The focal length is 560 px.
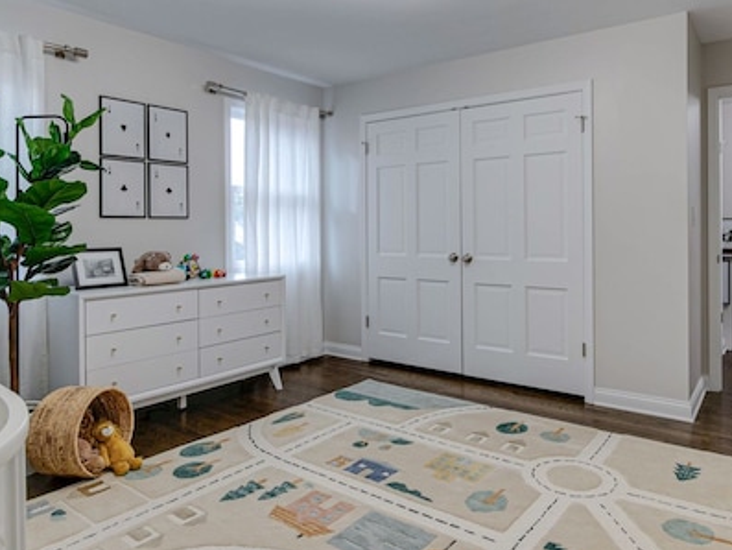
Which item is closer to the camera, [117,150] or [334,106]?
[117,150]

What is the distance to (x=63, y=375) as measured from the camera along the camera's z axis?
10.5 ft

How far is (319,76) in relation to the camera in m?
4.72

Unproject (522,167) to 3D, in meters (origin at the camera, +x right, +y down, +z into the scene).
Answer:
(1.13, -0.78, 3.91)

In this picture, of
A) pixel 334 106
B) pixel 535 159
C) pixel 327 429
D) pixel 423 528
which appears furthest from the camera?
pixel 334 106

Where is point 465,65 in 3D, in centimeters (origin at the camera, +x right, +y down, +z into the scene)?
(77, -162, 414)

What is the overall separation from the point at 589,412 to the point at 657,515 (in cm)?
131

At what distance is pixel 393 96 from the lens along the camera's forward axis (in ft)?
15.1

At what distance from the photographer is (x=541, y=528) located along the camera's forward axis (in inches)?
86.0

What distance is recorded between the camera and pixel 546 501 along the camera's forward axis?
2392 millimetres

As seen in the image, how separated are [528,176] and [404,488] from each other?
235 cm

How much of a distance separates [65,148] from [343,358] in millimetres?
3031

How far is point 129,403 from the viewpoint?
304cm

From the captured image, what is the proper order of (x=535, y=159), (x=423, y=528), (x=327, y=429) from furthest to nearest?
(x=535, y=159) → (x=327, y=429) → (x=423, y=528)

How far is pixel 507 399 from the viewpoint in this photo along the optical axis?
3.83 meters

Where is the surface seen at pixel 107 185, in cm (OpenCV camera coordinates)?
(-163, -58, 358)

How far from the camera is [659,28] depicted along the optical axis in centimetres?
323

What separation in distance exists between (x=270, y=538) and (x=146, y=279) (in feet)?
6.13

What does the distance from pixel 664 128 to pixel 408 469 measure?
2.50 m

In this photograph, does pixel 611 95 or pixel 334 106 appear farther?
pixel 334 106

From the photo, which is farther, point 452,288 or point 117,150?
point 452,288

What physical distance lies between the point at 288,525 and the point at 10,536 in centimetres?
132

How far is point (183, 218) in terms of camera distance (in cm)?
403
